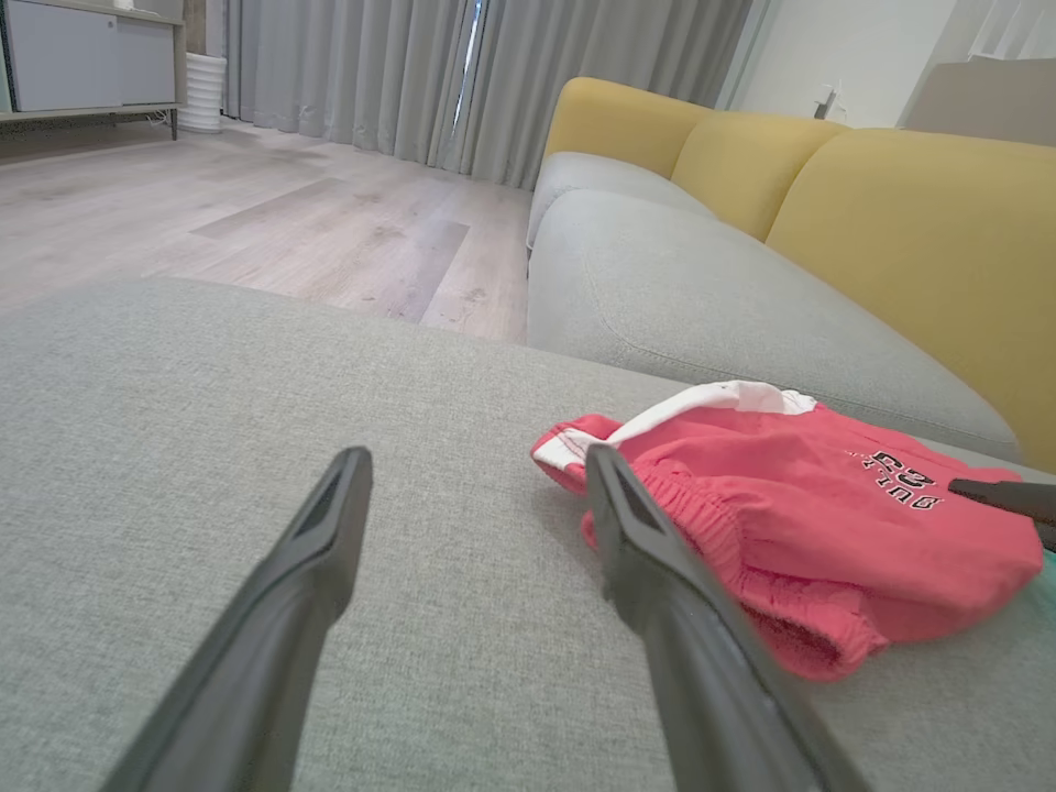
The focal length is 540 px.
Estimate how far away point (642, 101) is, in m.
2.430
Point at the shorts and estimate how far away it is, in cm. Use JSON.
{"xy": [793, 517], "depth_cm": 18.3}
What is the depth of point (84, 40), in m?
1.793
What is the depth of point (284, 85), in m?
3.265
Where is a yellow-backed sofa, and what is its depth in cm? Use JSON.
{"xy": [927, 210], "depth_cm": 92.4}
